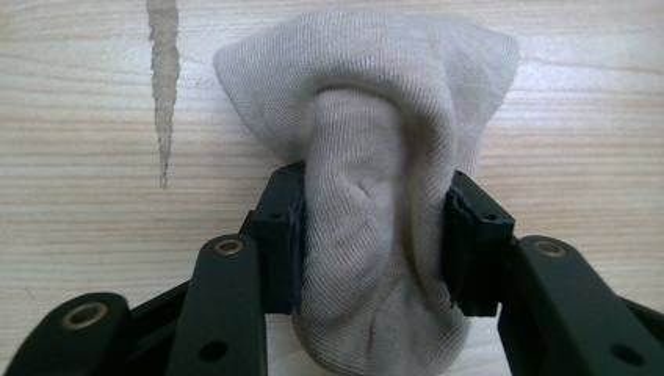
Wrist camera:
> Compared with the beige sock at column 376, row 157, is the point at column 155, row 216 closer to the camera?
No.
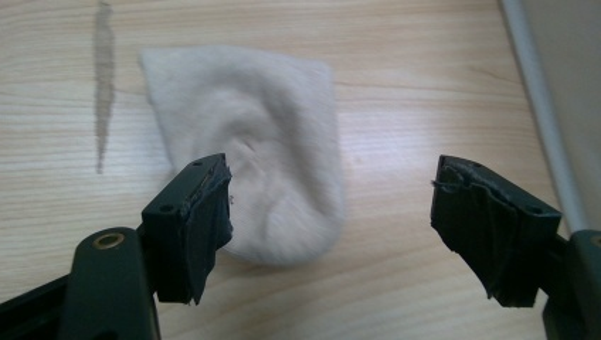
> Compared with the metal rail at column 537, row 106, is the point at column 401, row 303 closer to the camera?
Yes.
